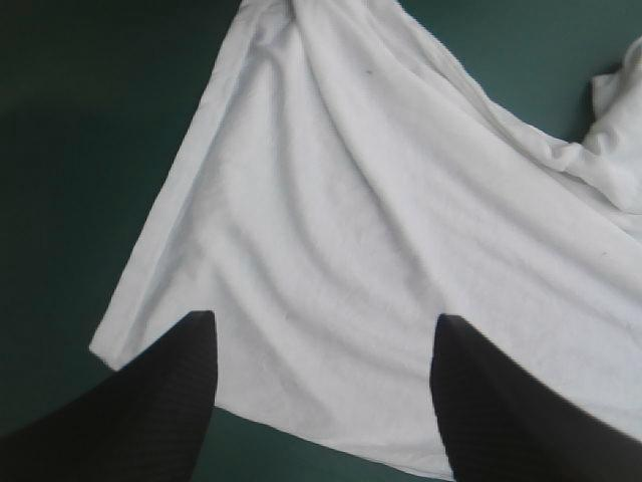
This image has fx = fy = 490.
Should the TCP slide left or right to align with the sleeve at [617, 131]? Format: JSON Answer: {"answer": "right"}
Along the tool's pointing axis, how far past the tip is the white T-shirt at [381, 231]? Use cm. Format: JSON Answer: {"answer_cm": 23.0}
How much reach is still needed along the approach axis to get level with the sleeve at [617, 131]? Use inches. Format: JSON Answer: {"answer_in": 10.8}
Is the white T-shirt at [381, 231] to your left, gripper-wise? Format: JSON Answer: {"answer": false}
